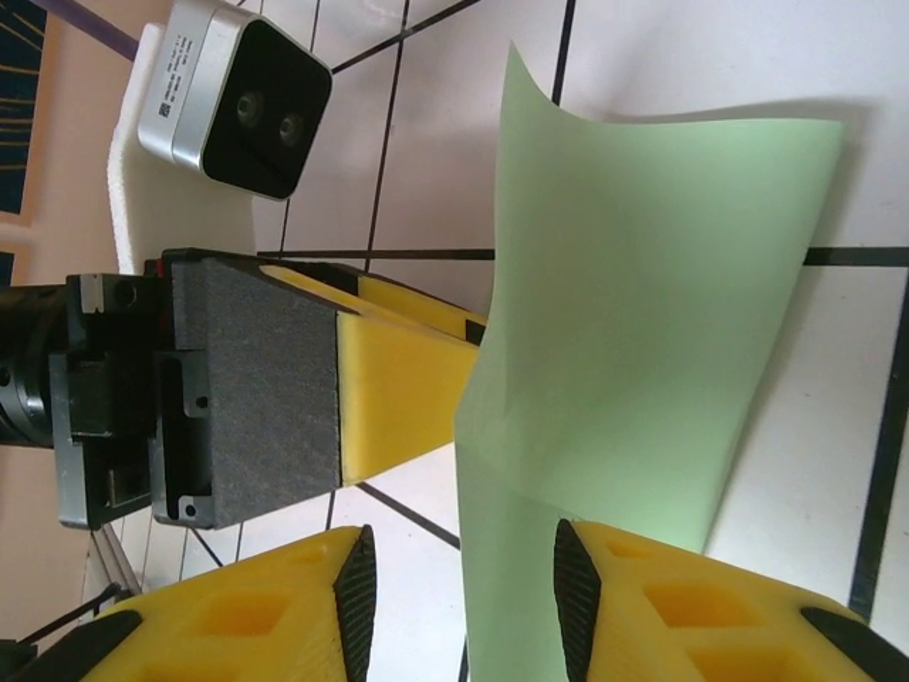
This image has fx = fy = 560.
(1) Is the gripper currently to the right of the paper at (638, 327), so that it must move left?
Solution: No
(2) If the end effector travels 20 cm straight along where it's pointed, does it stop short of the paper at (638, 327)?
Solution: No
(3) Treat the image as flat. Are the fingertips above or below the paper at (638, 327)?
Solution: Below
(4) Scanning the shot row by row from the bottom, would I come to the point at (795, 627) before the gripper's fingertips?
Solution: Yes
